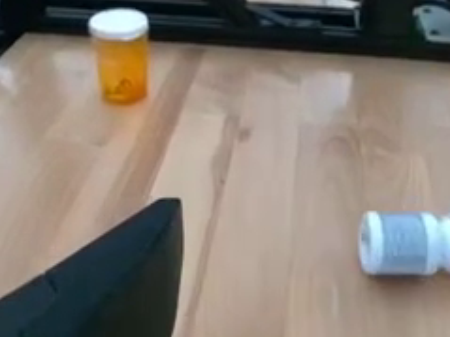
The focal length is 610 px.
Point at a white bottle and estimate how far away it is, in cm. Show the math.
Location: (403, 247)
Opposite edges: (408, 273), (410, 213)
Apparent size = sqrt((410 - 408)**2 + (273 - 213)**2) = 60 px
Actual size ~ 3.2 cm
Depth = focal length * actual size / apparent size = 610 * 3.2 / 60 = 32.5 cm
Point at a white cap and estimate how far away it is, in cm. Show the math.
Location: (115, 25)
Opposite edges: (89, 25), (147, 25)
Apparent size = 147 - 89 = 58 px
Actual size ~ 4.5 cm
Depth = focal length * actual size / apparent size = 610 * 4.5 / 58 = 47.3 cm
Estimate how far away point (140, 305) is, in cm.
8.1
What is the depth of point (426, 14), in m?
0.602
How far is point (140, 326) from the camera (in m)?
0.081
